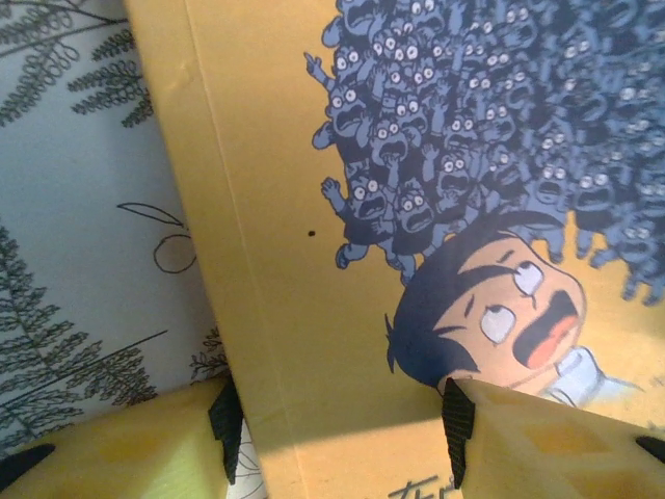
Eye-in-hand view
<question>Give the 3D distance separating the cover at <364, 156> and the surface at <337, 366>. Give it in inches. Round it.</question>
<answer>The distance is about 2 in.</answer>
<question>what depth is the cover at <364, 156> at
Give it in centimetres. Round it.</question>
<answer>Maybe 8 cm.</answer>
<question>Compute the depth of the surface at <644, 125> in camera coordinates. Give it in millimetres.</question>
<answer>Around 93 mm.</answer>
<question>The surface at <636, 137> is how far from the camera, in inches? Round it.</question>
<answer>The depth is 4 in.</answer>
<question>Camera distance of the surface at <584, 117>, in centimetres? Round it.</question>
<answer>I'd say 9 cm.</answer>
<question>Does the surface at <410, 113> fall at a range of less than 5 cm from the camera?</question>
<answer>no</answer>
